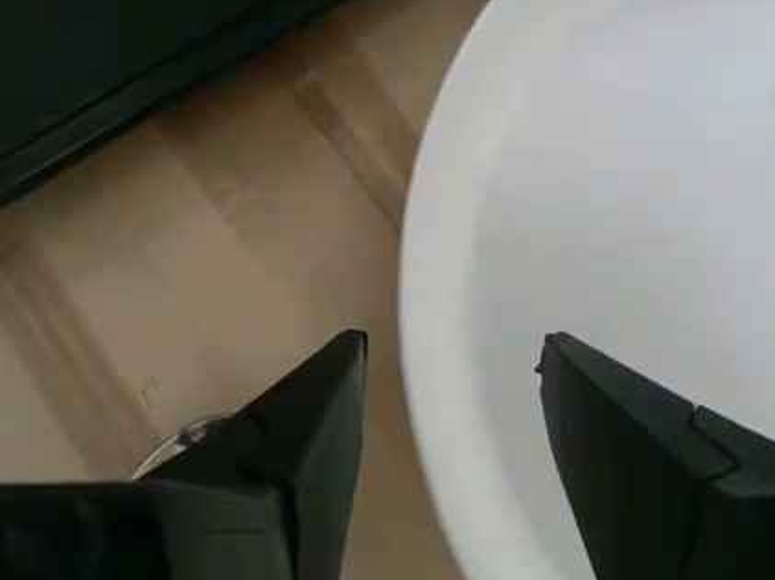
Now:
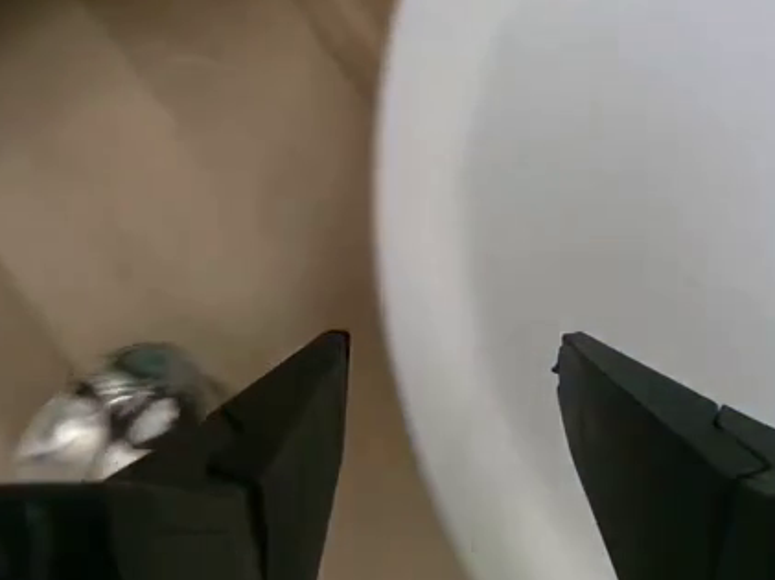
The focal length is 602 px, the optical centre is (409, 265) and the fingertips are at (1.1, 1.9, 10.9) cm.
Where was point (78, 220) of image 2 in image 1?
[163, 313]
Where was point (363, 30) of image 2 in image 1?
[389, 172]
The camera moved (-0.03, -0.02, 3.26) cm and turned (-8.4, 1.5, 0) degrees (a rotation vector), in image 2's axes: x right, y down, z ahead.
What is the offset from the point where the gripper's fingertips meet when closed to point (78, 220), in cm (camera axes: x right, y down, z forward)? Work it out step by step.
In image 1: (163, 313)
Lens distortion: small
Without the rotation = (163, 313) rotated by (8.4, -1.5, 0) degrees = (145, 225)
Disparity in x = 145 - 78 = 67 px
Pixels from centre = 145 - 409 = -264 px
Depth = (focal length × move right - pixels from centre × move ahead) / disparity = (602 × (-0.03) - (-264) × 3.26) / 67 = (-18.06 - (-860.64)) / 67 = 842.58 / 67 = 12.6 cm
Right of the camera = (x - centre x) × depth / focal length = (78 - 409) × 12.6 / 602 = -6.9 cm
Down from the camera = (y - centre y) × depth / focal length = (220 - 265) × 12.6 / 602 = -0.9 cm
Offset = (right, down, depth) - fingertips = (-6.9, -0.9, 12.6) - (1.1, 1.9, 10.9) = (-8.0, -2.8, 1.7) cm
Would the fingertips close on that exact spot? no
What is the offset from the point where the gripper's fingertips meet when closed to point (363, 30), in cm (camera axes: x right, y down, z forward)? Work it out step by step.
In image 1: (389, 172)
Lens distortion: small
Without the rotation = (389, 172) rotated by (8.4, -1.5, 0) degrees = (372, 79)
Disparity in y = 79 - 30 = 49 px
Pixels from centre = 79 - 265 = -186 px
Depth = (focal length × move down - pixels from centre × move ahead) / disparity = (602 × (-0.02) - (-186) × 3.26) / 49 = (-12.04 - (-606.36)) / 49 = 594.32 / 49 = 12.1 cm
Right of the camera = (x - centre x) × depth / focal length = (363 - 409) × 12.1 / 602 = -0.9 cm
Down from the camera = (y - centre y) × depth / focal length = (30 - 265) × 12.1 / 602 = -4.7 cm
Offset = (right, down, depth) - fingertips = (-0.9, -4.7, 12.1) - (1.1, 1.9, 10.9) = (-2.0, -6.6, 1.2) cm
Would the fingertips close on that exact spot? no
